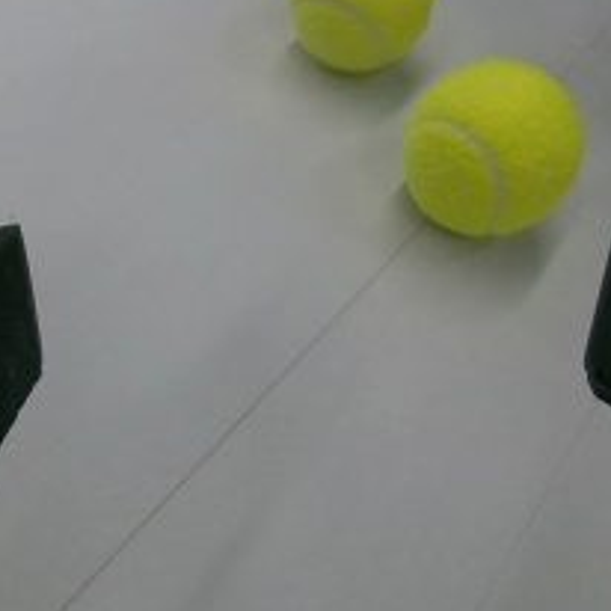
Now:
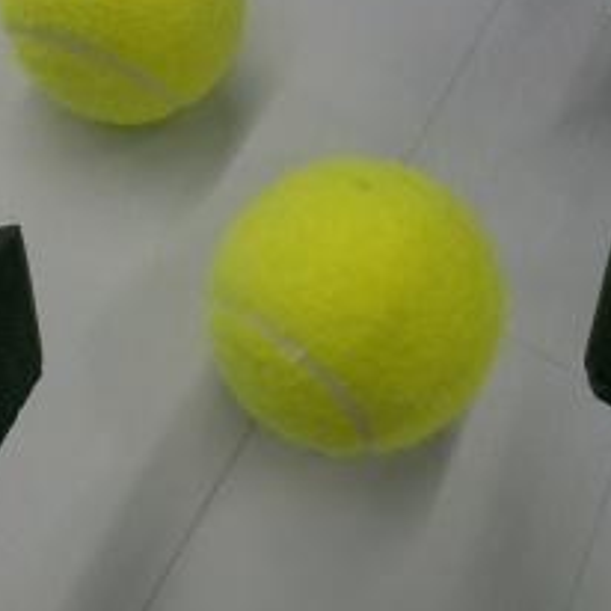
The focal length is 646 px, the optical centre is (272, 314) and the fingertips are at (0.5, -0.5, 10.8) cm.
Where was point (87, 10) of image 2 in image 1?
out of view
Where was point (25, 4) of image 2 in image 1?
out of view
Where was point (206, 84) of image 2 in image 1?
[407, 45]
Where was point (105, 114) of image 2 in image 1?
[340, 58]
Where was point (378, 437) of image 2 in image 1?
[504, 196]
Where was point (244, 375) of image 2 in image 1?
[429, 157]
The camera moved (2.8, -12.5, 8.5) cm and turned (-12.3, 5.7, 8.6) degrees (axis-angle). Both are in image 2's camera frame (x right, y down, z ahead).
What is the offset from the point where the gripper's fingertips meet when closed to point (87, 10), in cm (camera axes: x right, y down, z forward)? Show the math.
Same point in image 1: out of view, so can't triangulate
Estimated depth ≈ 15.1 cm
Right of the camera = (x − centre x) × depth / focal length = (87 − 272) × 15.1 / 646 = -4.3 cm
Down from the camera = (y − centre y) × depth / focal length = (10 − 314) × 15.1 / 646 = -7.1 cm
From the fingertips = (right, down, depth) − fingertips = (-4.3, -7.1, 15.1) − (0.5, -0.5, 10.8) = (-4.8, -6.6, 4.3) cm
Between the fingers? no
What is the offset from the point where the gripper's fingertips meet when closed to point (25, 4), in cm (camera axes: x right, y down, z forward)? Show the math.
Same point in image 1: out of view, so can't triangulate
Estimated depth ≈ 15.6 cm
Right of the camera = (x − centre x) × depth / focal length = (25 − 272) × 15.6 / 646 = -6.0 cm
Down from the camera = (y − centre y) × depth / focal length = (4 − 314) × 15.6 / 646 = -7.5 cm
From the fingertips = (right, down, depth) − fingertips = (-6.0, -7.5, 15.6) − (0.5, -0.5, 10.8) = (-6.5, -7.0, 4.8) cm
Between the fingers? no
